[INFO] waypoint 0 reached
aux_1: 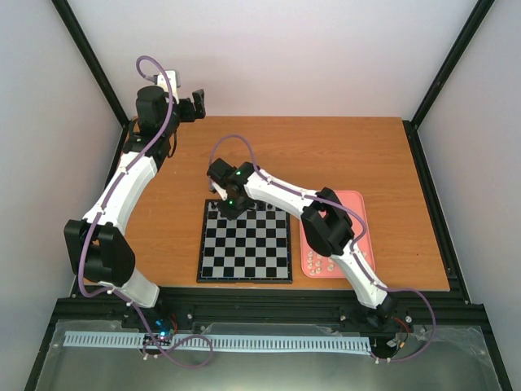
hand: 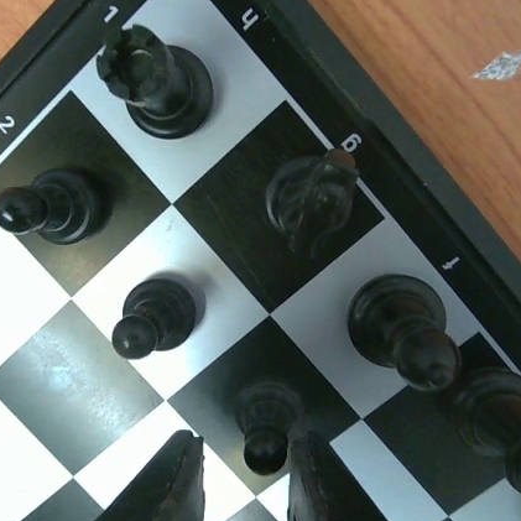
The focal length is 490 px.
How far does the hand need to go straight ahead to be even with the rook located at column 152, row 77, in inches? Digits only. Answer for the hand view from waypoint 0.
0.3
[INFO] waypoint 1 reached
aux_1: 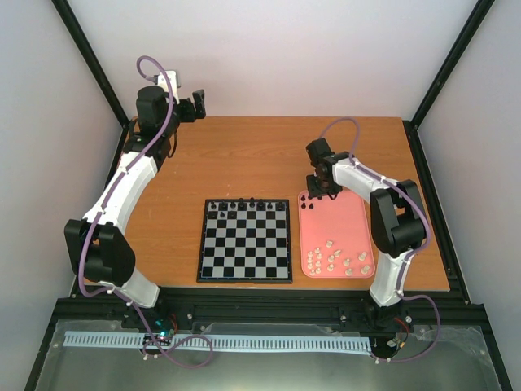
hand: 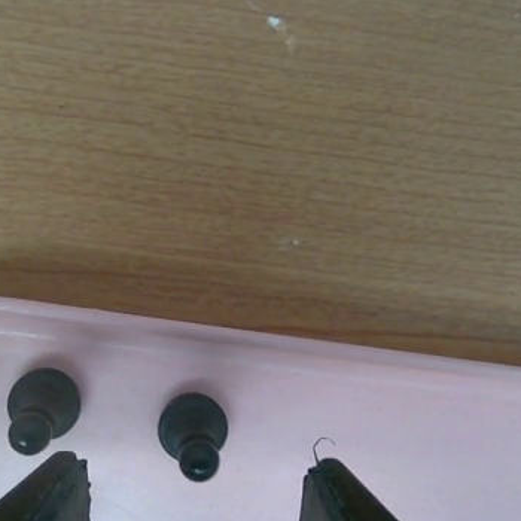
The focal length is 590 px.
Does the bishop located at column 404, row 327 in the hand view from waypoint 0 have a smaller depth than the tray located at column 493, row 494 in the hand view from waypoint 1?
Yes
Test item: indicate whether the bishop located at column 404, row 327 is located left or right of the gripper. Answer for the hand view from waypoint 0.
right
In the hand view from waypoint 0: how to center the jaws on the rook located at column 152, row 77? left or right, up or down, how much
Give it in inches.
left 0.6, up 2.7
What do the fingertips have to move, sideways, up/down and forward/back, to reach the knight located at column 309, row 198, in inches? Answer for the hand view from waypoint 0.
right 0.3, up 2.1, back 0.0
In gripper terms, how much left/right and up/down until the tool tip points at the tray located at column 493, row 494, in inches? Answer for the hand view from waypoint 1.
right 2.8, down 1.4
